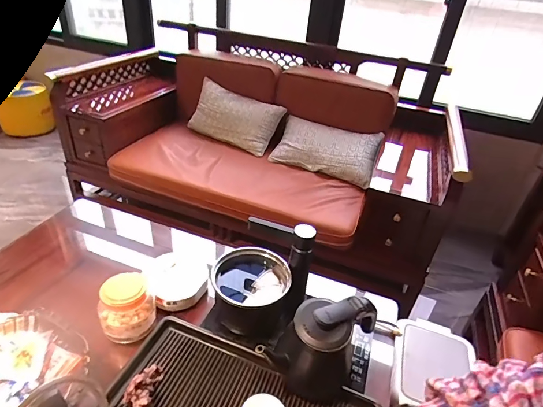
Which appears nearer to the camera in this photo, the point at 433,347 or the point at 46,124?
the point at 433,347

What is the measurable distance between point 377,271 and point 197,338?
825mm

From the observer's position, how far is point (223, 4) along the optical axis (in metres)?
1.805

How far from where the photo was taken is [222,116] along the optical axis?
1.669 m

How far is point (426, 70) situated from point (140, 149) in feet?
4.386

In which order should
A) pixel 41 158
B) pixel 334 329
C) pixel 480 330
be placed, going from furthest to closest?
pixel 41 158 → pixel 480 330 → pixel 334 329

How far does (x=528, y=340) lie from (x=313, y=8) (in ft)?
4.899

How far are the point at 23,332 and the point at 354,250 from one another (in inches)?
40.46

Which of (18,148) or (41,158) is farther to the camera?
(18,148)

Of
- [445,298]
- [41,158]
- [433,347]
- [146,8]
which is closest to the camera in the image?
[433,347]

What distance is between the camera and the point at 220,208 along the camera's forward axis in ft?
4.755

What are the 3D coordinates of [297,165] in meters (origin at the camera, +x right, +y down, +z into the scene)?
(0.116, -0.171, 1.605)

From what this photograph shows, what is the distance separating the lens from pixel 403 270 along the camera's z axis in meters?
1.337

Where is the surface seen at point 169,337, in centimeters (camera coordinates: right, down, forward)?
(-21.6, 28.4, 75.5)

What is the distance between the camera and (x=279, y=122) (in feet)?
5.485

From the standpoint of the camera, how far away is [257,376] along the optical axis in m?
0.714

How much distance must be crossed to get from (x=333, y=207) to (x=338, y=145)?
0.290m

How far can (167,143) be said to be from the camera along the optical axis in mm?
1706

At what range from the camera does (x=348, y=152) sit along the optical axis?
5.072 ft

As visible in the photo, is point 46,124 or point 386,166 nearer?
point 386,166

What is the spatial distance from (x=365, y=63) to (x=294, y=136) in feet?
1.473

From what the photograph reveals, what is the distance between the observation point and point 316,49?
64.67 inches

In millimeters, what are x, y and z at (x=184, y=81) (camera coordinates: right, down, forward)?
(-438, -616, 1792)
